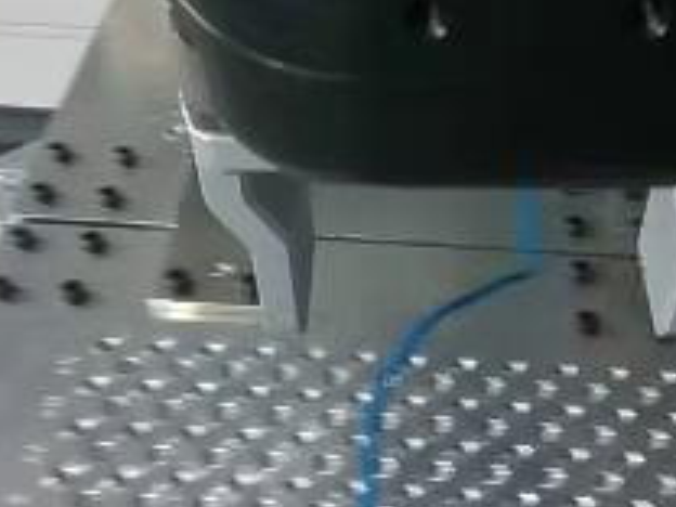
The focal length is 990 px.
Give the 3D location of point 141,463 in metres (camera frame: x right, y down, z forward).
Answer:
(-0.069, 0.074, 0.356)

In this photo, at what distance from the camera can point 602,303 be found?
0.410 meters

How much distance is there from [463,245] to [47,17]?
157.7 centimetres

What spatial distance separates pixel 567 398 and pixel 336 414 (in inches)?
3.49

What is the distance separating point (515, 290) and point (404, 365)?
0.064m

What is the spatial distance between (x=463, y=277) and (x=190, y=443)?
136 mm

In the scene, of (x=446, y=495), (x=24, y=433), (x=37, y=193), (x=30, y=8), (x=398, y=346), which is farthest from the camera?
(x=30, y=8)

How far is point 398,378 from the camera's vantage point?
1.254ft

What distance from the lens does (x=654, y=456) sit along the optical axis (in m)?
0.354

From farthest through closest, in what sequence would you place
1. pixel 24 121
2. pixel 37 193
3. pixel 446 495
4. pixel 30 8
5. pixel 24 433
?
pixel 30 8, pixel 24 121, pixel 37 193, pixel 24 433, pixel 446 495

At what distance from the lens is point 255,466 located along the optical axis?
1.162ft

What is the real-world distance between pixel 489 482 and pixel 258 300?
0.121 m

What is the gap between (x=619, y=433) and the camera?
36.1cm

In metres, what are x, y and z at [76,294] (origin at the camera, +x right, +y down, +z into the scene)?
(-0.106, 0.017, 0.411)

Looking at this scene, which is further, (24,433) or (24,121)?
(24,121)

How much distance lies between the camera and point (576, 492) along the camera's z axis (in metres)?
0.344

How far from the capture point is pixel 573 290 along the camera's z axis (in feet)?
1.363

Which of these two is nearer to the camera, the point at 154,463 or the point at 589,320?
the point at 154,463

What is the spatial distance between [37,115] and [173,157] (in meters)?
0.116

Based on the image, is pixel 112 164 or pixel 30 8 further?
pixel 30 8

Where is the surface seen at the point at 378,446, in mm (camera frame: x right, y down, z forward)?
(15, 71, 359)

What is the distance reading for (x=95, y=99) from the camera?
0.516 meters

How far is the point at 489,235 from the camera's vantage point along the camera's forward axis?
442mm
